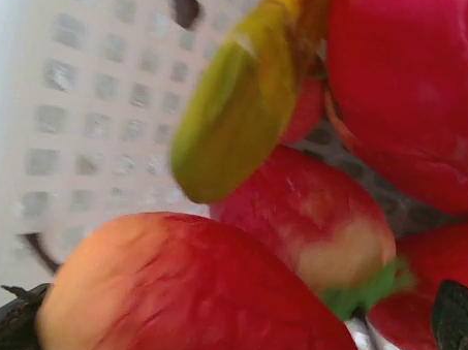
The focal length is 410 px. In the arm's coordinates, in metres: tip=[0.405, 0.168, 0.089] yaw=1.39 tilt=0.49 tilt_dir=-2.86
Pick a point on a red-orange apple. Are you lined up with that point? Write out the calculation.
Red-orange apple: pixel (206, 312)
Spot straight below the gripper: (248, 304)
Error right in the image ≈ -0.002 m
Error up in the image ≈ 0.007 m
Image right, in the arm's axes = (cos(yaw), sin(yaw)) = (cos(1.39), sin(1.39)) = (0.180, 0.984)
Image up, in the arm's axes = (-sin(yaw), cos(yaw)) = (-0.984, 0.180)
Move = error right · image right + error up · image up = -0.002 · (0.180, 0.984) + 0.007 · (-0.984, 0.180) = (-0.007, -0.001) m
Target = tip + move = (0.405, 0.168) + (-0.007, -0.001) = (0.398, 0.167) m
Distance to move = √((-0.007)² + (-0.001)²) = 0.007 m
Lined up (within 0.02 m)? 0.007 < 0.02, so yes
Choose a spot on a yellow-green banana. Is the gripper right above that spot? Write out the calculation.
Yellow-green banana: pixel (236, 115)
Spot straight below the gripper: (248, 304)
Error right in the image ≈ 0.000 m
Error up in the image ≈ 0.044 m
Image right, in the arm's axes = (cos(yaw), sin(yaw)) = (cos(1.39), sin(1.39)) = (0.180, 0.984)
Image up, in the arm's axes = (-sin(yaw), cos(yaw)) = (-0.984, 0.180)
Move = error right · image right + error up · image up = 0.000 · (0.180, 0.984) + 0.044 · (-0.984, 0.180) = (-0.043, 0.008) m
Target = tip + move = (0.405, 0.168) + (-0.043, 0.008) = (0.362, 0.176) m
Distance to move = √((-0.043)² + 0.008²) = 0.044 m
Lined up (within 0.02 m)? 0.044 ≥ 0.02, so no
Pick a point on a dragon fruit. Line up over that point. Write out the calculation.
Dragon fruit: pixel (442, 43)
Spot straight below the gripper: (248, 304)
Error right in the image ≈ 0.035 m
Error up in the image ≈ 0.050 m
Image right, in the arm's axes = (cos(yaw), sin(yaw)) = (cos(1.39), sin(1.39)) = (0.180, 0.984)
Image up, in the arm's axes = (-sin(yaw), cos(yaw)) = (-0.984, 0.180)
Move = error right · image right + error up · image up = 0.035 · (0.180, 0.984) + 0.050 · (-0.984, 0.180) = (-0.043, 0.043) m
Target = tip + move = (0.405, 0.168) + (-0.043, 0.043) = (0.362, 0.211) m
Distance to move = √((-0.043)² + 0.043²) = 0.061 m
Lined up to begin with (within 0.02 m)? 0.061 ≥ 0.02, so no
